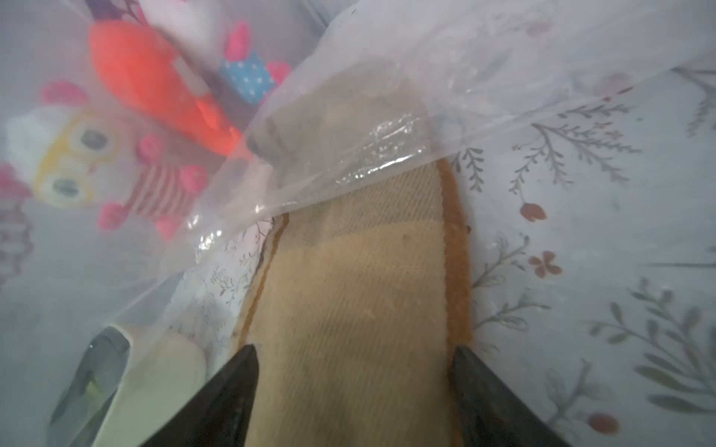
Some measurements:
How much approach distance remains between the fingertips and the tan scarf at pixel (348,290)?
0.040 meters.
